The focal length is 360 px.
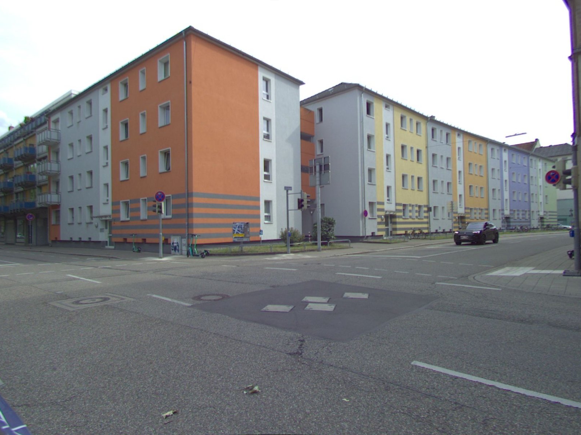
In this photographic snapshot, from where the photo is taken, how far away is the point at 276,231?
992 inches

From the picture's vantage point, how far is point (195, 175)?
20.0m

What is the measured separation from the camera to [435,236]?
3922 cm

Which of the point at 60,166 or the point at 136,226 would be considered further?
the point at 60,166

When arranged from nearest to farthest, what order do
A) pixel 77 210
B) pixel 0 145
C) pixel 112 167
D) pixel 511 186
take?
pixel 112 167
pixel 77 210
pixel 0 145
pixel 511 186

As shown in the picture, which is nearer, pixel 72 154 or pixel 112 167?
pixel 112 167

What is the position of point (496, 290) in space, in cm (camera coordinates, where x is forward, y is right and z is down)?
(894, 497, 171)

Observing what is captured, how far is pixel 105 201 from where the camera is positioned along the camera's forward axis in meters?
26.9

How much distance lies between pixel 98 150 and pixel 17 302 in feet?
73.2

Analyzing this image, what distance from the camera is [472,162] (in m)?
46.4

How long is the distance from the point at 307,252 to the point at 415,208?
61.7ft

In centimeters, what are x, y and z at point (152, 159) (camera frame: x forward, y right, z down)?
(2239, -867, -353)

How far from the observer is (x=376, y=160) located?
30920 millimetres

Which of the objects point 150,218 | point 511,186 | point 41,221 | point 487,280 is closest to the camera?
point 487,280

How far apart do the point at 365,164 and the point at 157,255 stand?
1753 cm

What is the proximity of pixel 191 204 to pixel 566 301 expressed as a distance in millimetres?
16687

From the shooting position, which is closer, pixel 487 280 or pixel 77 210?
pixel 487 280

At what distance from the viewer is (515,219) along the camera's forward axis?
2189 inches

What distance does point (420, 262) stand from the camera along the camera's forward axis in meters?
15.6

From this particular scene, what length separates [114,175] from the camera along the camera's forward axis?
25455 mm

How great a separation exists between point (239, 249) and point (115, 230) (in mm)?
9701

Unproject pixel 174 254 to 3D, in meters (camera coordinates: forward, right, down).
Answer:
(20.53, -6.66, 2.07)

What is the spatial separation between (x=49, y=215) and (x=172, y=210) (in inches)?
803
